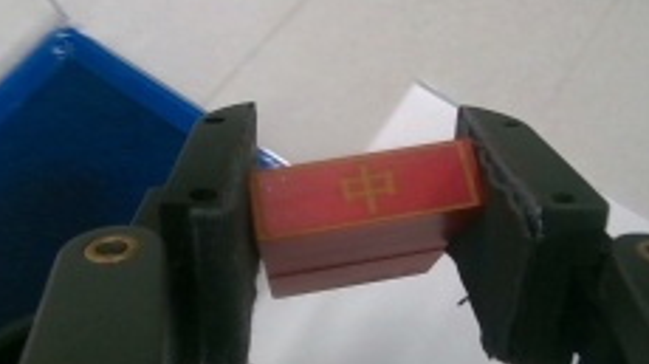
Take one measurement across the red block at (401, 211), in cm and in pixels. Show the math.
Actual size ≈ 2.9 cm
Edges: (259, 235), (482, 199)
Apparent size = √((482 - 259)² + (235 - 199)²) = 226 px
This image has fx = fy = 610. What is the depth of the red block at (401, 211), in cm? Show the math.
Distance = focal length · actual size / apparent size = 610 · 2.9 / 226 = 7.8 cm
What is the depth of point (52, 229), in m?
0.163
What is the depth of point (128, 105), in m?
0.179
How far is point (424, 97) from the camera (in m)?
0.206
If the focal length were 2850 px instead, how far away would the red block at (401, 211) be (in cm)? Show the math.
Distance = focal length · actual size / apparent size = 2850 · 2.9 / 226 = 36.6 cm
